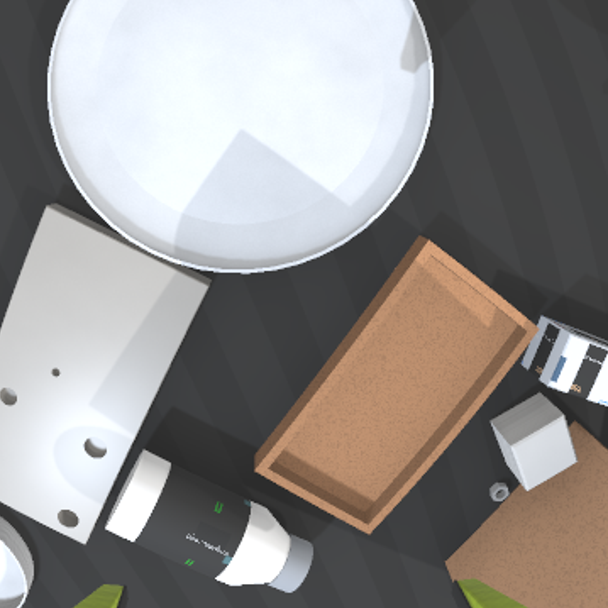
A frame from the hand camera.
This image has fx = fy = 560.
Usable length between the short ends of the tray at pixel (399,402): 0.128 metres
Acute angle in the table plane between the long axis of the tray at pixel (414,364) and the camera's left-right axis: 55°
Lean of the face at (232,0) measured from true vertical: 90°
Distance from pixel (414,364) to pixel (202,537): 0.131 metres
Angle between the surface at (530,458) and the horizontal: 0°
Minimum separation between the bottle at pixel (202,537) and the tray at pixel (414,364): 0.016 metres
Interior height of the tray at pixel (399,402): 0.012 metres
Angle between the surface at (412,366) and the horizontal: 0°
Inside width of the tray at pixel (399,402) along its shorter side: 0.064 metres
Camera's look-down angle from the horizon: 75°
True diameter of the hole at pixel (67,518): 0.013 metres
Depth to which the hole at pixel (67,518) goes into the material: 0.010 metres
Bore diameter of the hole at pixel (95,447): 0.012 metres
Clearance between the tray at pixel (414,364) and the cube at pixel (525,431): 0.020 metres
